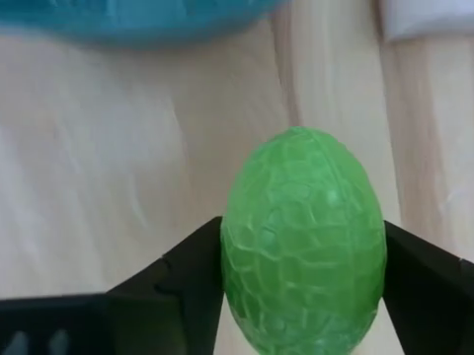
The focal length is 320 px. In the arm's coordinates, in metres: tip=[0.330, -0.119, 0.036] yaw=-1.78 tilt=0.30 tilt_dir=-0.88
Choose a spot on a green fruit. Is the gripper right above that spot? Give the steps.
Green fruit: pixel (304, 243)
Where the gripper would land: (306, 236)
Gap right in the picture ≈ -0.010 m
Gap up in the picture ≈ 0.008 m, ignoring height (the point only appears below the landing spot because of the viewpoint)
Picture right, in the arm's axes = (cos(yaw), sin(yaw)) = (cos(-1.78), sin(-1.78)) = (-0.208, -0.978)
Picture up, in the arm's axes = (-sin(yaw), cos(yaw)) = (0.978, -0.208)
Move = gap right · picture right + gap up · picture up = -0.010 · (-0.208, -0.978) + 0.008 · (0.978, -0.208) = (0.010, 0.008) m
New position = tip + move = (0.330, -0.119) + (0.010, 0.008) = (0.340, -0.111) m
Length of the move = √(0.010² + 0.008²) = 0.013 m
Lined up (within 0.02 m)? 0.013 < 0.02, so yes
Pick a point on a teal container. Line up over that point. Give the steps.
Teal container: pixel (119, 21)
Where the gripper would land: (306, 236)
Gap right in the picture ≈ -0.065 m
Gap up in the picture ≈ 0.078 m
Picture right, in the arm's axes = (cos(yaw), sin(yaw)) = (cos(-1.78), sin(-1.78)) = (-0.208, -0.978)
Picture up, in the arm's axes = (-sin(yaw), cos(yaw)) = (0.978, -0.208)
Move = gap right · picture right + gap up · picture up = -0.065 · (-0.208, -0.978) + 0.078 · (0.978, -0.208) = (0.090, 0.047) m
New position = tip + move = (0.330, -0.119) + (0.090, 0.047) = (0.420, -0.072) m
Length of the move = √(0.090² + 0.047²) = 0.102 m
Already lined up (within 0.02 m)? 0.102 ≥ 0.02, so no
